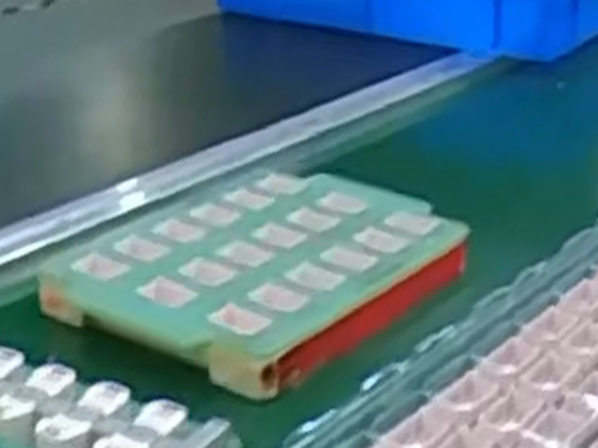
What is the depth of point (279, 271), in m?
0.75
